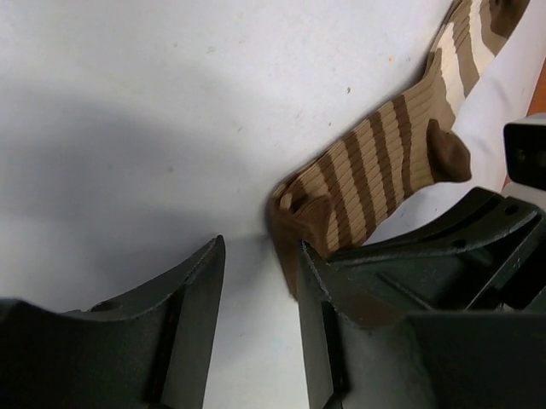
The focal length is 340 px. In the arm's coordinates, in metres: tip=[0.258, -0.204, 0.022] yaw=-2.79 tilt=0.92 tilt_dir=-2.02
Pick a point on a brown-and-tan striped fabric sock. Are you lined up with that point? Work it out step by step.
Brown-and-tan striped fabric sock: at (404, 149)
Where the gripper would land, going straight down: (237, 236)
Offset right in the image ≈ 0.127 m
Offset up in the image ≈ 0.033 m
Image right, in the arm's axes = (cos(yaw), sin(yaw)) = (cos(-2.79), sin(-2.79)) = (-0.939, -0.344)
Image up, in the arm's axes = (-sin(yaw), cos(yaw)) = (0.344, -0.939)
Move = offset right × image right + offset up × image up = 0.127 × (-0.939, -0.344) + 0.033 × (0.344, -0.939) = (-0.108, -0.075) m
New position = tip + move = (0.258, -0.204) + (-0.108, -0.075) = (0.150, -0.279) m
Distance to move = √((-0.108)² + (-0.075)²) = 0.131 m
Lined up (within 0.02 m)? 0.131 ≥ 0.02, so no
